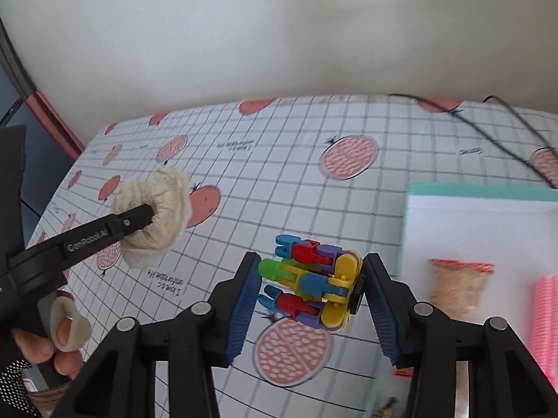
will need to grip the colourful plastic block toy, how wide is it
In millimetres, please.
43 millimetres.

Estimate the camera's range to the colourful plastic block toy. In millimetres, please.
105 millimetres.

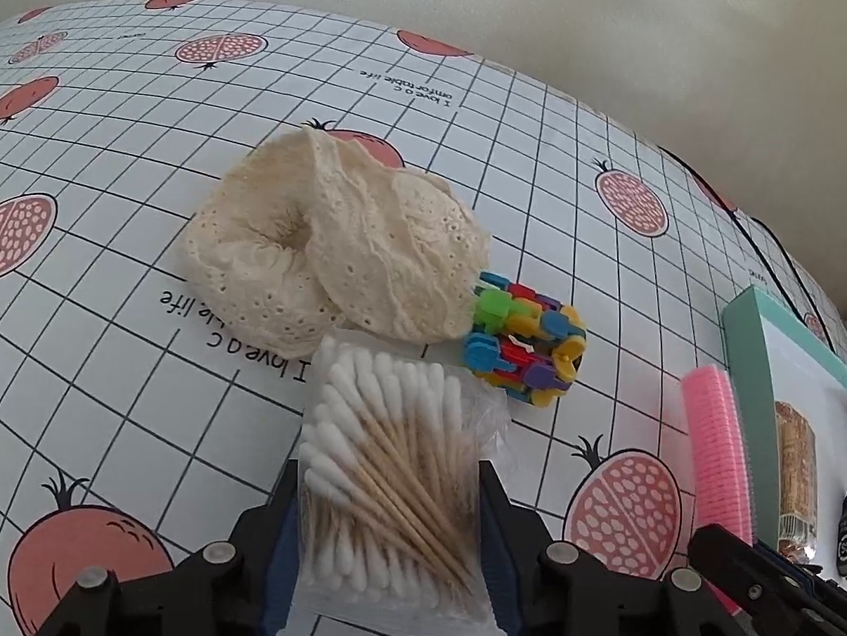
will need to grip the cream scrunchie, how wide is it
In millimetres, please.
74 millimetres.

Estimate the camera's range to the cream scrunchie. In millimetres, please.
138 millimetres.

